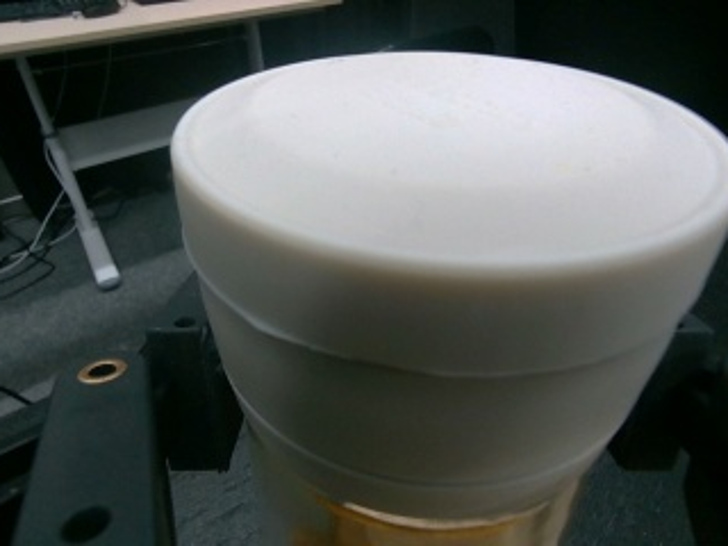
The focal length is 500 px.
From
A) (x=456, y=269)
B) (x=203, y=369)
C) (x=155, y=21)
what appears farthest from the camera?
(x=155, y=21)

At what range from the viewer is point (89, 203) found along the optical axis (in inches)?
71.34

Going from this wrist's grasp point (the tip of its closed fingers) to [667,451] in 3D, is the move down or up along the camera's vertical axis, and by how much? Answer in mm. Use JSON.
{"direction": "down", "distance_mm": 22}

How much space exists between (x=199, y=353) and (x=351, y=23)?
196.3 centimetres

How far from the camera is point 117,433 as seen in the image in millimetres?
60

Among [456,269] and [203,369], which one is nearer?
[456,269]

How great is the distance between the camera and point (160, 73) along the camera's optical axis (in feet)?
5.580

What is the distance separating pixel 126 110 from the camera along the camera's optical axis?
171.6 centimetres

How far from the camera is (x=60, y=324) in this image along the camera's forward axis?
1.338 m

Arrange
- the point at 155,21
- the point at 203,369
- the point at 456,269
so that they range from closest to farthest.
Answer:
the point at 456,269, the point at 203,369, the point at 155,21

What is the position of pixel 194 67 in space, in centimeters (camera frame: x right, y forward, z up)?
(-60.1, 174.4, 73.0)

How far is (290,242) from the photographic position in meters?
0.048

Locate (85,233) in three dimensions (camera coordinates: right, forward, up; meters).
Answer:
(-0.898, 1.581, 0.128)

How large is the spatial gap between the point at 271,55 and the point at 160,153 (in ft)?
1.878

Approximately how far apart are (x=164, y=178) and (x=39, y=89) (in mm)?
506

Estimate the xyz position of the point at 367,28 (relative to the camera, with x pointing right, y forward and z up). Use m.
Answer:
(0.013, 1.834, 0.910)

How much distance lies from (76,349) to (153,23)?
2.778 ft

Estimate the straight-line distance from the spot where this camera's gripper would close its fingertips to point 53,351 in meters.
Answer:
1.411

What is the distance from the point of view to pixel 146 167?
1912 millimetres

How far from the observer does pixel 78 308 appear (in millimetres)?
1385

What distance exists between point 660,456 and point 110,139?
1.858m

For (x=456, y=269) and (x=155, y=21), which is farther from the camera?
(x=155, y=21)

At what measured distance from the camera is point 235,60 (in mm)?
1797

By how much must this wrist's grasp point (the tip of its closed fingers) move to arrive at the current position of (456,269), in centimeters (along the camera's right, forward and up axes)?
(-0.1, -6.8, 0.8)

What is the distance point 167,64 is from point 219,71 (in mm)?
181

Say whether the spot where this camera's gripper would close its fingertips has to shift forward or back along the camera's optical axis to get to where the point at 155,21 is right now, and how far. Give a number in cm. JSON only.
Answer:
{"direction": "forward", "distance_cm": 111.7}
